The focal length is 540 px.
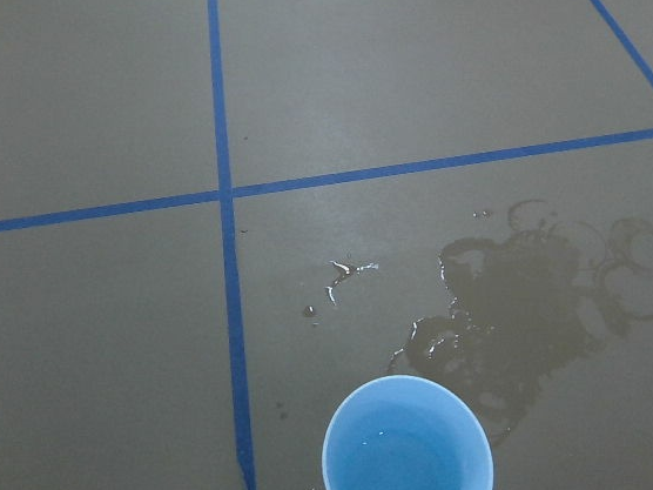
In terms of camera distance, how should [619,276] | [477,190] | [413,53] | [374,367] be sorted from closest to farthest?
[374,367] → [619,276] → [477,190] → [413,53]

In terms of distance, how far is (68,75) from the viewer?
0.510 metres

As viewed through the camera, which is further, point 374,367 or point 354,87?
point 354,87

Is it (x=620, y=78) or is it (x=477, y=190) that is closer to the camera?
(x=477, y=190)

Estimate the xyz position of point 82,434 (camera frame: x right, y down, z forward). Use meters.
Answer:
(-0.148, 0.115, 0.338)

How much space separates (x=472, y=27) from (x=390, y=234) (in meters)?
0.267

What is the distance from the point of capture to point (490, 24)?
0.538 m

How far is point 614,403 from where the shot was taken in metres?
0.337

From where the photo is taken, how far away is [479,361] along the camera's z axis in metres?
0.354

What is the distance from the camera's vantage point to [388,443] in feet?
1.042

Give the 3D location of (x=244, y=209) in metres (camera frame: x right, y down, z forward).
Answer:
(-0.063, -0.028, 0.424)

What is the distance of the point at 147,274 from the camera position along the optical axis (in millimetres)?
395

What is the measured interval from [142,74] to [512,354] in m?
0.406

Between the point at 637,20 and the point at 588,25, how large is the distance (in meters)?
0.052

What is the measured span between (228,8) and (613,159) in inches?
15.78

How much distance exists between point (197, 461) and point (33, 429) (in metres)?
0.105

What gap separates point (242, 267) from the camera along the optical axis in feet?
1.302

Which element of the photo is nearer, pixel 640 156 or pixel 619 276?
pixel 619 276

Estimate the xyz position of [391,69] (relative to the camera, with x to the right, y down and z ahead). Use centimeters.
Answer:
(6.2, -16.5, 50.5)

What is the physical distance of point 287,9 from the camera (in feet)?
1.827

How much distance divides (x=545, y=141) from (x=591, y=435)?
9.49 inches

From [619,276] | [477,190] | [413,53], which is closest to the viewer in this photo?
[619,276]

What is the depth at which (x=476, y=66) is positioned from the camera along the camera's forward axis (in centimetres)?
50.6
